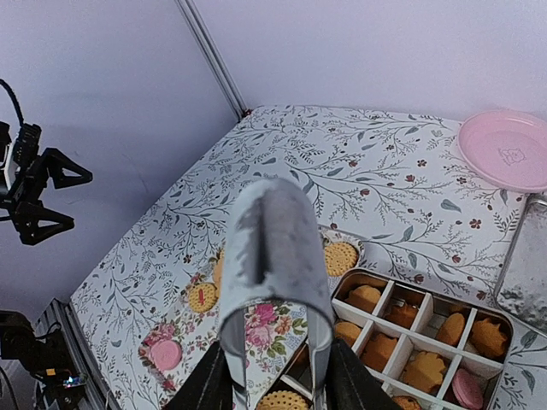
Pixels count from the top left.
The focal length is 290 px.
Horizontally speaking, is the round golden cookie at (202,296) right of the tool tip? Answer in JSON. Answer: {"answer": false}
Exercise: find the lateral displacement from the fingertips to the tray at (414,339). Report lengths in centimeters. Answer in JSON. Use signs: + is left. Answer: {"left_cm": -12.3}
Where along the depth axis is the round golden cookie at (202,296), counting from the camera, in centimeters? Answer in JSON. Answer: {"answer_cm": 38.8}
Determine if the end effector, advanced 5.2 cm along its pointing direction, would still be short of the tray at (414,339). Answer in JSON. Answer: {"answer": true}
